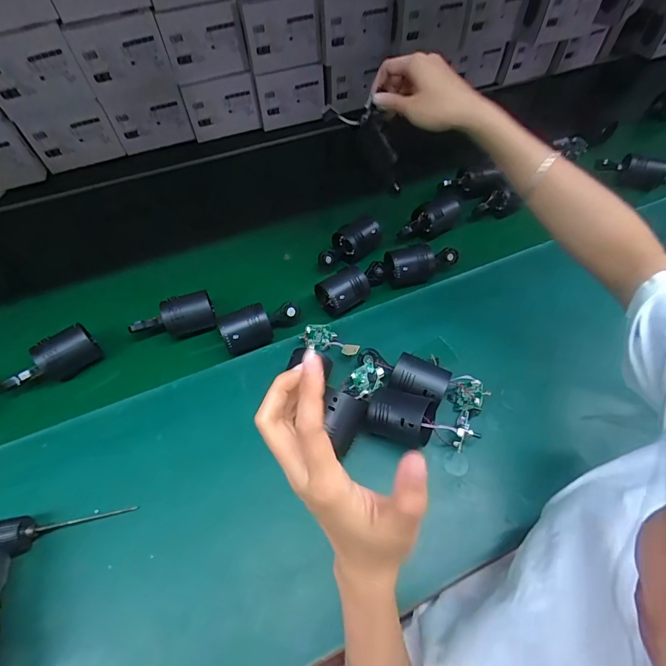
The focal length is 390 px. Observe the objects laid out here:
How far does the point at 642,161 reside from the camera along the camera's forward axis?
76.4cm

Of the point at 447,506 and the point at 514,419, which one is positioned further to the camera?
the point at 514,419

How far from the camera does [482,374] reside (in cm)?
56.4

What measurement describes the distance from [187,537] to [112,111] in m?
0.819

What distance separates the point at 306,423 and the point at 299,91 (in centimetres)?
92.4

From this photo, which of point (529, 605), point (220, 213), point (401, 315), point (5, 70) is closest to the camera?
point (529, 605)

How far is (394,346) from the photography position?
585mm

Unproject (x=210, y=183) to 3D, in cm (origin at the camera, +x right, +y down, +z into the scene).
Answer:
(-28.7, -34.8, 90.1)

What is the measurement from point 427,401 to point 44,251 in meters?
0.875

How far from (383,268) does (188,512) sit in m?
0.429

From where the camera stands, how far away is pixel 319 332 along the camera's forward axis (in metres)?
0.538

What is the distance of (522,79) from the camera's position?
1062mm

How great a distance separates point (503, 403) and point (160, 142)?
2.888 feet

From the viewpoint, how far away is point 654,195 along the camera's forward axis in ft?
2.456

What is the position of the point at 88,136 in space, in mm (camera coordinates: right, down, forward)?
(-508, -408, 803)

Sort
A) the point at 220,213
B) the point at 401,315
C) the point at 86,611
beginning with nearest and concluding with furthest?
the point at 86,611 < the point at 401,315 < the point at 220,213

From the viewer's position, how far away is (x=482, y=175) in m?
0.714

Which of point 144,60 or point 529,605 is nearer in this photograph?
point 529,605

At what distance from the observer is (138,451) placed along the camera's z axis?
475mm

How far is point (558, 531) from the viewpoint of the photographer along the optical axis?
28.1cm

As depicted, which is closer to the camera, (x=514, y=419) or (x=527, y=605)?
(x=527, y=605)

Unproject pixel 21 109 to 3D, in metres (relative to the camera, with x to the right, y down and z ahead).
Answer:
(-0.579, -0.416, 0.718)

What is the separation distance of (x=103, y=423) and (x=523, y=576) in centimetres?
47.3
